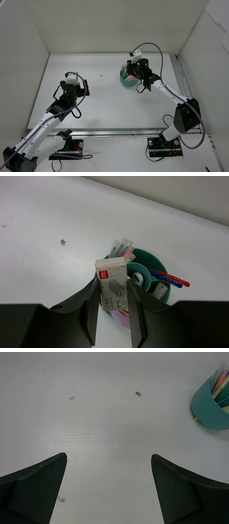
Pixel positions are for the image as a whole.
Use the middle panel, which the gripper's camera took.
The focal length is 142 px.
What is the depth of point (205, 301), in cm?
3.4
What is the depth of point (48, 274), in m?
0.372
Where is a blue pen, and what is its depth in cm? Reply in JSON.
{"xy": [167, 279], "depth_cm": 25.3}
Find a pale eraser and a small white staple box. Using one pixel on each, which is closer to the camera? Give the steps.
Pale eraser: pixel (159, 290), depth: about 27.5 cm
Small white staple box: pixel (111, 287), depth: about 14.1 cm
Compare the depths: 14.1 < 27.5
Answer: small white staple box
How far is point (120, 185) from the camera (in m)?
0.479
